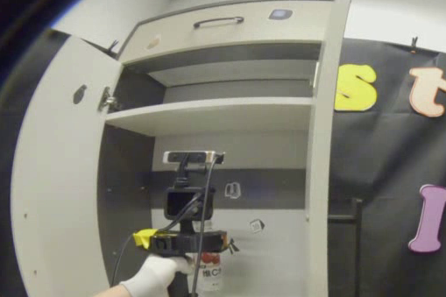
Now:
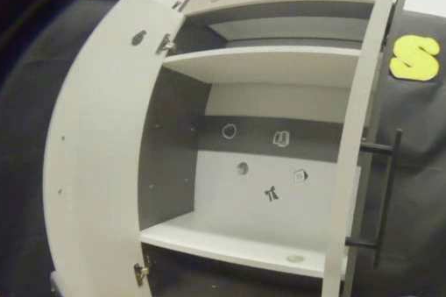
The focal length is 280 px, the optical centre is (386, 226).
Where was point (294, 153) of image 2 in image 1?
[248, 204]
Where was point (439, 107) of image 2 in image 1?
[381, 135]
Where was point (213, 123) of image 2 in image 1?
[162, 180]
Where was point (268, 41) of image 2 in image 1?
[207, 86]
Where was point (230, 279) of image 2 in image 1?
out of view
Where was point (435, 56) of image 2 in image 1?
[372, 84]
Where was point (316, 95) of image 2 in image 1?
[262, 141]
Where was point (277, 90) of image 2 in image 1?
[221, 139]
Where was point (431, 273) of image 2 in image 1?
out of view
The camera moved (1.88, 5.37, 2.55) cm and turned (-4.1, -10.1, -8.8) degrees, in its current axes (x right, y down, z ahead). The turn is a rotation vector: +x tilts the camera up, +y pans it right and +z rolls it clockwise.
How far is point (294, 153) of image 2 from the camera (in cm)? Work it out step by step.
Same point in image 1: (248, 204)
Lens distortion: too large to triangulate
Depth: about 68.9 cm
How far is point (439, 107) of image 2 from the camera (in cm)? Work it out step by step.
Same point in image 1: (381, 135)
Lens distortion: too large to triangulate
Depth: about 93.7 cm
